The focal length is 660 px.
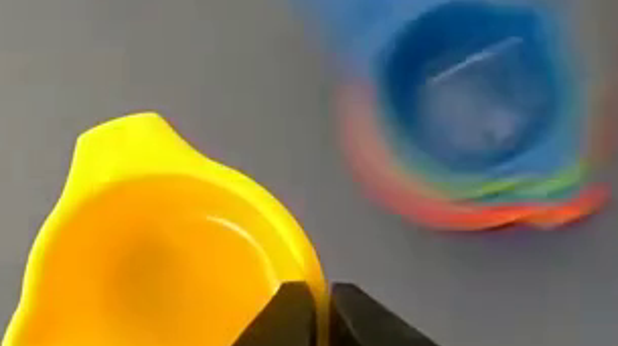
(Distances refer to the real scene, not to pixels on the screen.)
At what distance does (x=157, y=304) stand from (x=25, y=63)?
0.887 feet

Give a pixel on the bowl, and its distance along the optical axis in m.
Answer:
(144, 292), 0.130 m

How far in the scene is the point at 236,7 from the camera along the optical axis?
324mm

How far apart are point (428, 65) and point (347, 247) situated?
9.1cm

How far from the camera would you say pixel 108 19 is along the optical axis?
0.344 m

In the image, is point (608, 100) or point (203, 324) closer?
point (203, 324)

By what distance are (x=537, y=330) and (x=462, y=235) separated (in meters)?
0.046

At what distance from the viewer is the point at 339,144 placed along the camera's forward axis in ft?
0.970

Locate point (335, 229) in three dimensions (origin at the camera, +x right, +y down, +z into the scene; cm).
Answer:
(1.1, 2.5, 28.8)

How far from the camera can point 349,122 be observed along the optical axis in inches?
11.65

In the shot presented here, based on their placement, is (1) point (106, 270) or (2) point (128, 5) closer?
(1) point (106, 270)

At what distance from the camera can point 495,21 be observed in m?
0.223

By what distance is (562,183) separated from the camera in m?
0.210

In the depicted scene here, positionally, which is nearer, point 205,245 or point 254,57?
point 205,245

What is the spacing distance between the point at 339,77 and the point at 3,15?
204 millimetres

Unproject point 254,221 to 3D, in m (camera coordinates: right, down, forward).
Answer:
(-0.010, 0.009, 0.122)

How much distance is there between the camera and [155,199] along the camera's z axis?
0.413 ft

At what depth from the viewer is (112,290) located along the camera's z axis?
0.130m
